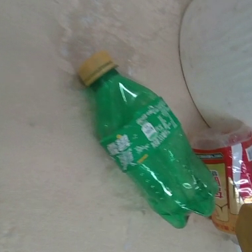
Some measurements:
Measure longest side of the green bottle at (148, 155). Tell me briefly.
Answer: That's around 6.2 in.
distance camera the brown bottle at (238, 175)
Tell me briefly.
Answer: The brown bottle at (238, 175) sits about 9.2 in away.
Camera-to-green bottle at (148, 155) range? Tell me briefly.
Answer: The green bottle at (148, 155) sits about 7.9 in away.
